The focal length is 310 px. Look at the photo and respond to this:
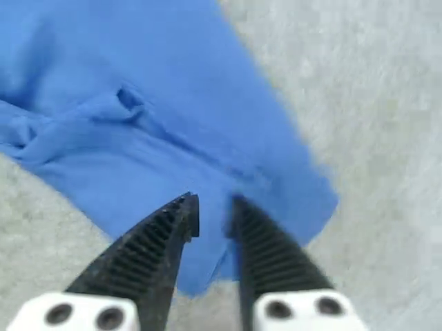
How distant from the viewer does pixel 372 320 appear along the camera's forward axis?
26.4 centimetres

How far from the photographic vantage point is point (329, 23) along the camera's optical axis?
0.577ft

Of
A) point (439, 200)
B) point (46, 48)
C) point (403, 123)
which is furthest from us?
point (439, 200)

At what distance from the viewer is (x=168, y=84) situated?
0.168m

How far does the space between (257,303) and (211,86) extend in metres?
0.124

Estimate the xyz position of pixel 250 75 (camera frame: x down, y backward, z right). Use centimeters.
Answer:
(-4.9, -17.5, 1.9)

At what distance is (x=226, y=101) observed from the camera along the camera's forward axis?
0.177m

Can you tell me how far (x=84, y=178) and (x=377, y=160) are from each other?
0.605 feet

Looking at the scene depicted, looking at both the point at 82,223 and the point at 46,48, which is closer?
the point at 46,48

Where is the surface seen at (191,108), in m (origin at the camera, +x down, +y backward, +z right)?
(-0.030, -0.175, -0.015)

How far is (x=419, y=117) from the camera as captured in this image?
0.683 feet

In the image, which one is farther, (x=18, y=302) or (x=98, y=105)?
(x=18, y=302)

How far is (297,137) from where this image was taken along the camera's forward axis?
0.636ft

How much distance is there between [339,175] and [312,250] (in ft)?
0.192

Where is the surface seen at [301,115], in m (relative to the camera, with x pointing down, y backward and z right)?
(-0.028, -0.190, 0.051)

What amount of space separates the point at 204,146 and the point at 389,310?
0.221 meters

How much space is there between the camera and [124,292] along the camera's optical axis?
8.1cm

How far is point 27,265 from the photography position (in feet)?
0.610

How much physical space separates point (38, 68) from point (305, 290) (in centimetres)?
15.4

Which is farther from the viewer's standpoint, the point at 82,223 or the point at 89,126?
the point at 82,223

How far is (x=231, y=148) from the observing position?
184 mm

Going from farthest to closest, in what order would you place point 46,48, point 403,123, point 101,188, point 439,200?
point 439,200
point 403,123
point 101,188
point 46,48
